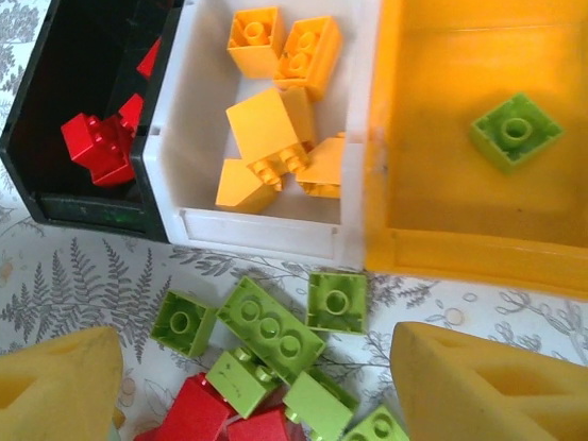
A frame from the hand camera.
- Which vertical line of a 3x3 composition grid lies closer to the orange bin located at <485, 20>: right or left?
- Right
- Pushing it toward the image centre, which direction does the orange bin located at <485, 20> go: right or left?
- Left
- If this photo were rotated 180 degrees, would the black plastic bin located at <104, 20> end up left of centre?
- No
